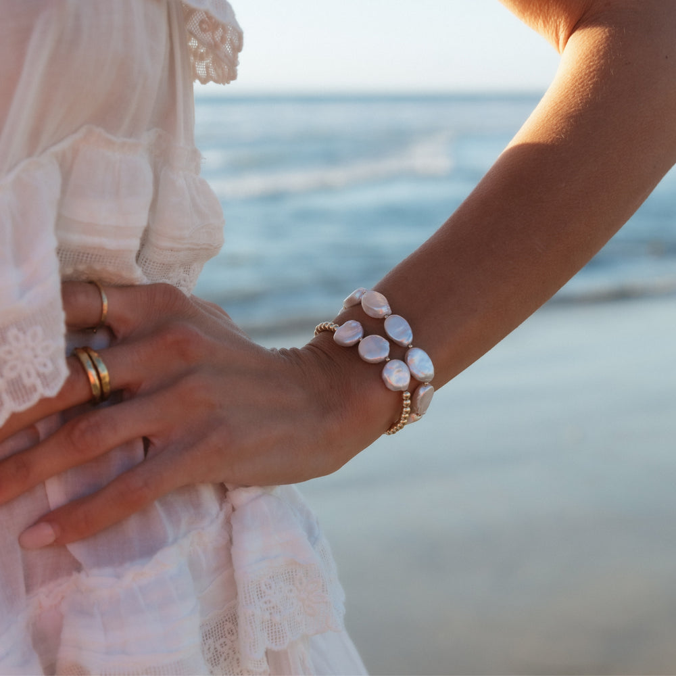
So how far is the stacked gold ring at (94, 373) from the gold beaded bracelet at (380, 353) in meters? ~0.128m
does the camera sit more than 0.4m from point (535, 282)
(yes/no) yes
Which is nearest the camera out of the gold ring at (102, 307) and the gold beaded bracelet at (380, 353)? the gold ring
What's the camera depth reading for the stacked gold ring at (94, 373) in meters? ~0.406m
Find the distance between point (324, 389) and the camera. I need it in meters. ~0.471m
